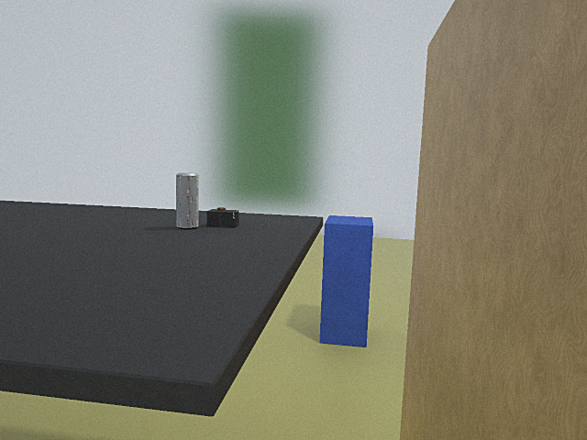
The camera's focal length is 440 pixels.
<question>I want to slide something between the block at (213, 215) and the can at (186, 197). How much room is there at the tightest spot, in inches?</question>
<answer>1</answer>
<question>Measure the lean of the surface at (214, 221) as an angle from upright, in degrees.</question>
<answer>0</answer>
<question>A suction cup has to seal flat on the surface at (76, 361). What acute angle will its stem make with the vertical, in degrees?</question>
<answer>0</answer>
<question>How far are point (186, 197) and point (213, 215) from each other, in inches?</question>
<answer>3</answer>
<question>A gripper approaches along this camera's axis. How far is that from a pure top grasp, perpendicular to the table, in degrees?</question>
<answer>82</answer>
